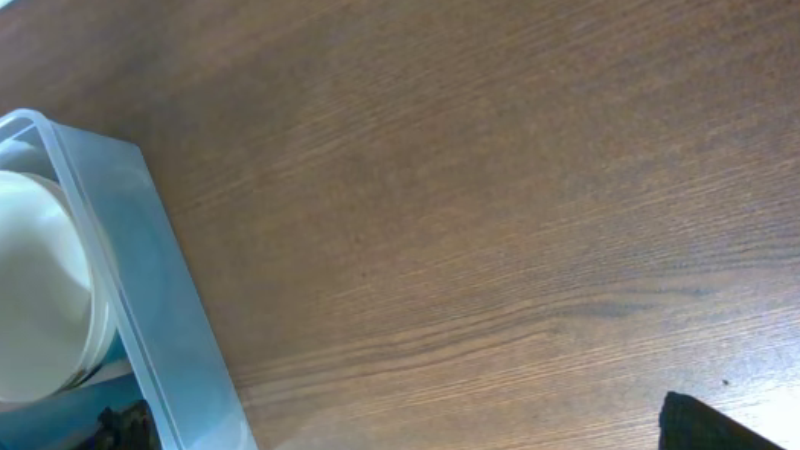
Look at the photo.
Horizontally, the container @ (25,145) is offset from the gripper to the left.
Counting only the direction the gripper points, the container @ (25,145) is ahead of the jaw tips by 272 mm.
